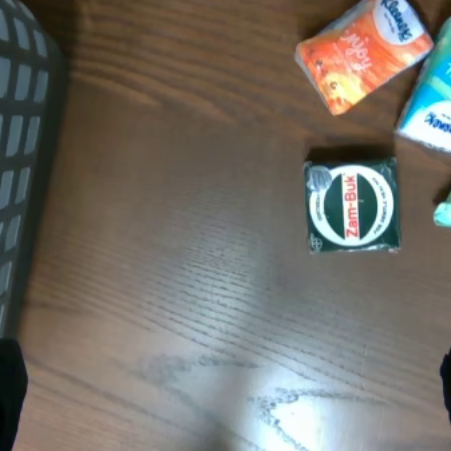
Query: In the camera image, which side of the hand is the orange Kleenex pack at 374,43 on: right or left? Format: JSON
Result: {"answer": "right"}
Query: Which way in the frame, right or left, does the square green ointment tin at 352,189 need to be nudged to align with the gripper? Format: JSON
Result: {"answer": "left"}
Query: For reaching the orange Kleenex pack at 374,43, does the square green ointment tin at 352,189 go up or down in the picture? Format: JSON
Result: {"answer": "up"}
